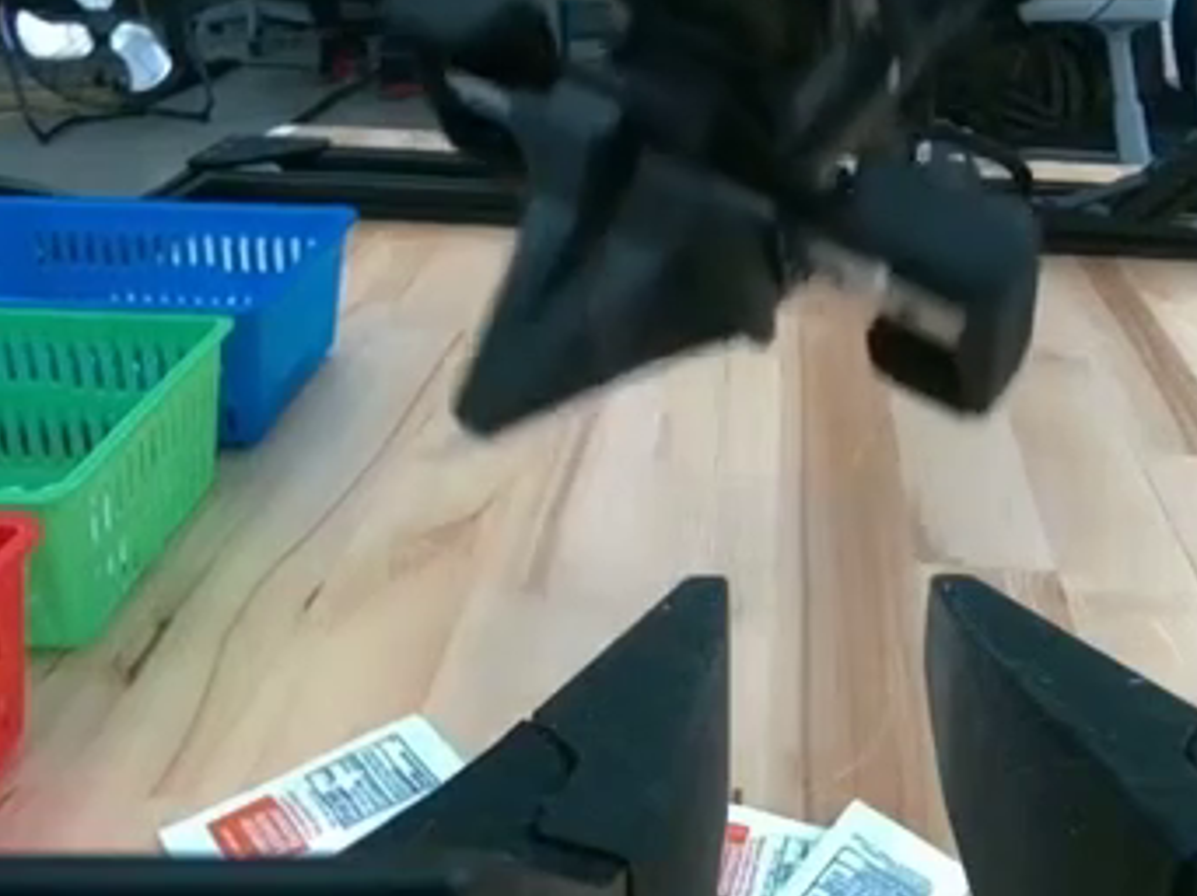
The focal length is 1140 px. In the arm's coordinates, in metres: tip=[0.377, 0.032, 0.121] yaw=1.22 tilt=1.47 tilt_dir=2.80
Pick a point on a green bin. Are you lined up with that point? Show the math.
Green bin: at (29, 411)
Spot straight below the gripper: below the picture
Error right in the picture ≈ -0.244 m
Error up in the picture ≈ 0.244 m
Picture right, in the arm's axes = (cos(yaw), sin(yaw)) = (cos(1.22), sin(1.22)) = (0.344, 0.939)
Picture up, in the arm's axes = (-sin(yaw), cos(yaw)) = (-0.939, 0.344)
Move = error right × picture right + error up × picture up = -0.244 × (0.344, 0.939) + 0.244 × (-0.939, 0.344) = (-0.313, -0.145) m
Goal = tip + move = (0.377, 0.032) + (-0.313, -0.145) = (0.064, -0.113) m
Length of the move = √((-0.313)² + (-0.145)²) = 0.345 m
Lined up (within 0.02 m)? 0.345 ≥ 0.02, so no
